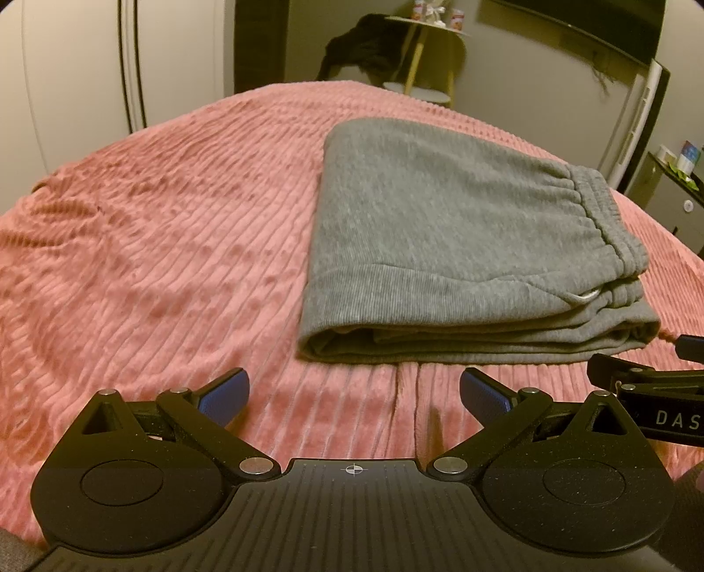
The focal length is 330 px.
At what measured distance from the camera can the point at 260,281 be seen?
0.738ft

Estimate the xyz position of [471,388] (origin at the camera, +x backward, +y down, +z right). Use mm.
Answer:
(-121, 39, 46)

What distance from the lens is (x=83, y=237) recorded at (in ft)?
0.76

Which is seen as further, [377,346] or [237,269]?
[237,269]

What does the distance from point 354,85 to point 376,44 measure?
1281mm

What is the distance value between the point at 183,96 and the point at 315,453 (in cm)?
142.1

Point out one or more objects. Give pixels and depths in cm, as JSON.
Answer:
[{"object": "pink ribbed bedspread", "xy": [154, 264], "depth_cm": 21.9}]

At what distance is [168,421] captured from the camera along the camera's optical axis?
0.08 metres

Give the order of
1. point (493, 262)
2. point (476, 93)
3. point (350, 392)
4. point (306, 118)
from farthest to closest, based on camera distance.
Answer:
point (476, 93) → point (306, 118) → point (493, 262) → point (350, 392)

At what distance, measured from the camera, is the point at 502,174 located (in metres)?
0.29

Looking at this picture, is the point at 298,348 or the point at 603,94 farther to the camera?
the point at 603,94

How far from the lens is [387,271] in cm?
19.2

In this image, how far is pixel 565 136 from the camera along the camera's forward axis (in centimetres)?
145.2

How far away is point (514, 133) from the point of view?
1.63 metres

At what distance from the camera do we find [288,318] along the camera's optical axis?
20.4 centimetres

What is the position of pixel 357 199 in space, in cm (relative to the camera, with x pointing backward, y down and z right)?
(-22.9, -6.5, 0.2)

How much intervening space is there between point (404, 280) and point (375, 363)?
5.1 cm

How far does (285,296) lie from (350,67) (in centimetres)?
186.0
